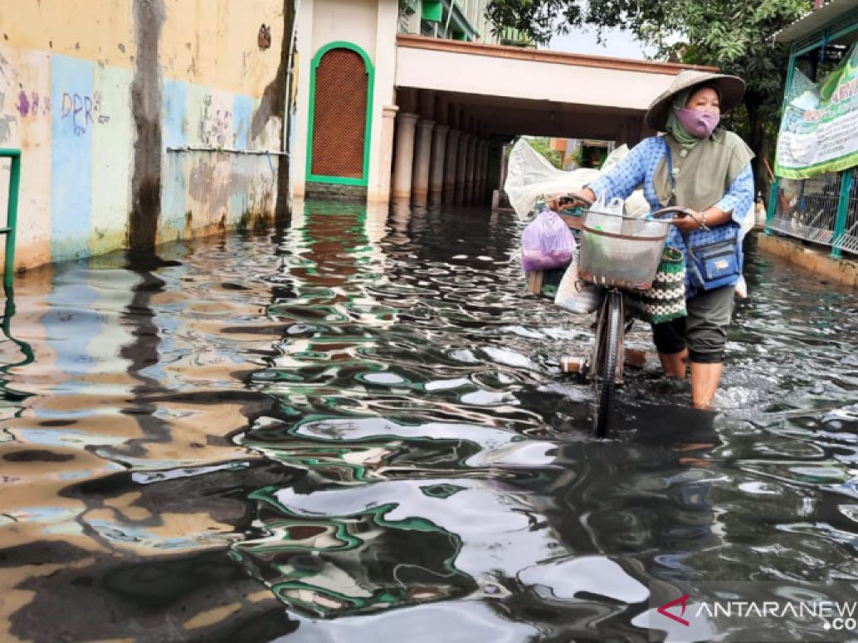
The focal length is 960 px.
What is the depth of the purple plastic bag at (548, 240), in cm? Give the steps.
Opposite edges: (547, 208), (547, 269)
Real span ≈ 31.9 cm
Span in the image = 269 - 208 = 61 px
Distance = focal length * real span / span in the image = 960 * 31.9 / 61 = 502.0 cm
